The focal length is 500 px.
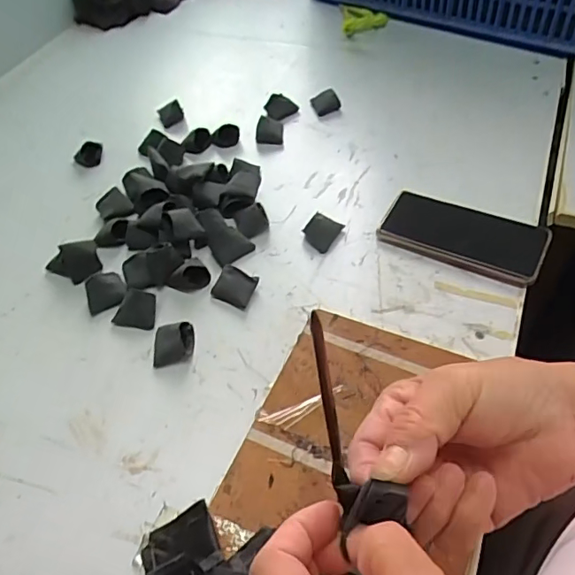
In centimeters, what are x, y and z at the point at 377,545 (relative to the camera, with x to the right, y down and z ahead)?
(3.2, 9.1, 17.6)

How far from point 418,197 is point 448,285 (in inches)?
4.69

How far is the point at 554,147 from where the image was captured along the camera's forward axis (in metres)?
0.632

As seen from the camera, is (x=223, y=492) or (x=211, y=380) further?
(x=211, y=380)

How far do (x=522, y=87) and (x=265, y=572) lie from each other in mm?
733

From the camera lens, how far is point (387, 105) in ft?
2.303

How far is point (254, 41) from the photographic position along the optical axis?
82.7 centimetres

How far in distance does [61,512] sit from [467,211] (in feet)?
1.549

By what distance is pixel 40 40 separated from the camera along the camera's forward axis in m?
1.093

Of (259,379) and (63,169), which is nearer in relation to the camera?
(259,379)

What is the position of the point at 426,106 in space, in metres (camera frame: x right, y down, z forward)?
(0.197, -0.255, 0.707)

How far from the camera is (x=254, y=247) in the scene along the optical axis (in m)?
0.547

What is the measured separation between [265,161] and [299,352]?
0.974 ft

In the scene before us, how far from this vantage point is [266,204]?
604 mm

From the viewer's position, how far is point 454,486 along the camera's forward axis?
0.714ft

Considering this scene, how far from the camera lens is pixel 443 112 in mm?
692

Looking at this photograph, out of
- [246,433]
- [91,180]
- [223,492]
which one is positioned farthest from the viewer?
[91,180]

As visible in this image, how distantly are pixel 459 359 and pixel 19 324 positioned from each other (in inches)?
16.98

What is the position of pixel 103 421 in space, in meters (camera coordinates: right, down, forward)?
(-0.160, 0.117, 0.436)

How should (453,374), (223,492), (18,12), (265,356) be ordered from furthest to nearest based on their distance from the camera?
(18,12) → (265,356) → (223,492) → (453,374)

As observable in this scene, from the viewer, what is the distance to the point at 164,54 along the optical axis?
2.607ft

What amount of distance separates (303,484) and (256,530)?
0.152ft

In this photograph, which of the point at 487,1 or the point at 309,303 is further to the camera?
the point at 487,1
